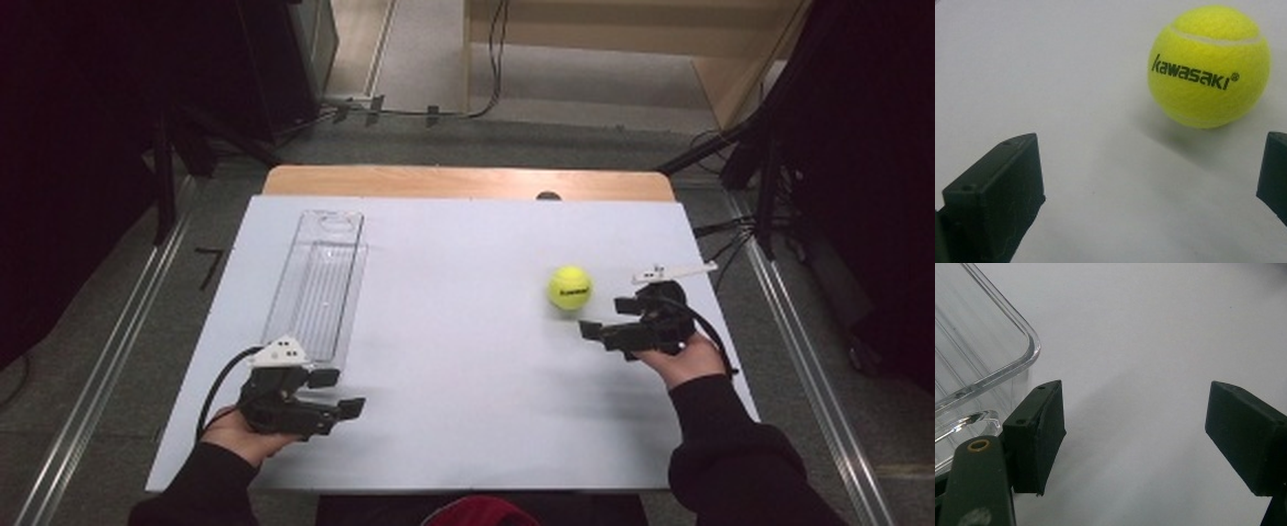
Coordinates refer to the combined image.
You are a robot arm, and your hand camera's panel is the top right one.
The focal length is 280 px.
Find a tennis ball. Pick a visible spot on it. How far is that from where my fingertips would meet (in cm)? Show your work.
Where the fingertips would meet: pixel (1153, 175), depth ≈ 11.2 cm
Tennis ball: pixel (1209, 63), depth ≈ 12.9 cm
Ahead = object depth − fingertip depth = 12.9 − 11.2 = 1.7 cm
Right of the fingertips ≈ 2.8 cm
Down from the fingertips ≈ -5.1 cm
Distance = √(ahead² + right² + down²) = √(1.7² + 2.8² + (-5.1)²) = 6.1 cm
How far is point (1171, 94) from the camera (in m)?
0.14
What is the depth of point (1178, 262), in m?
0.15
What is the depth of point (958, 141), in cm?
22.2
